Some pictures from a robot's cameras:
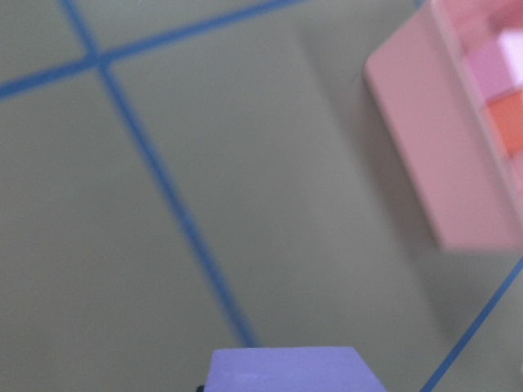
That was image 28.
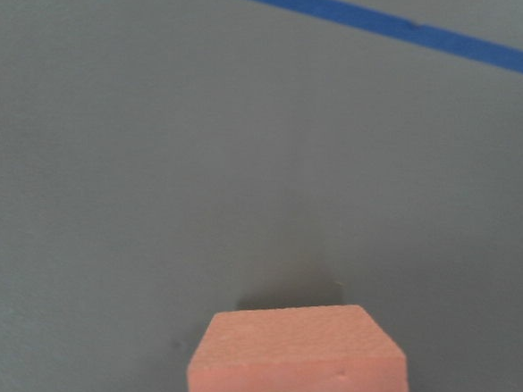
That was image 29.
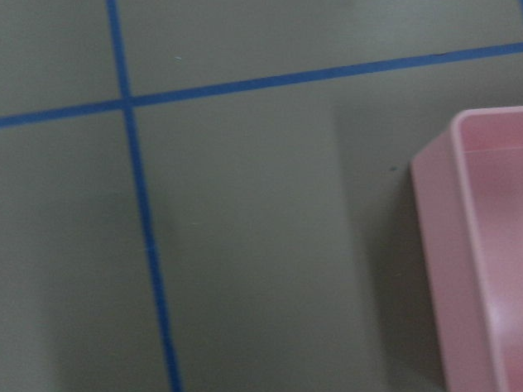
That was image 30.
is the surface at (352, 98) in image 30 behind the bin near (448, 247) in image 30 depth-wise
yes
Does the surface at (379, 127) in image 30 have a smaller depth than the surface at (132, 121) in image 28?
no
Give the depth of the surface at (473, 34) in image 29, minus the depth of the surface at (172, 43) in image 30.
-0.185 meters
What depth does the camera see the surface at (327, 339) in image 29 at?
0.129 meters
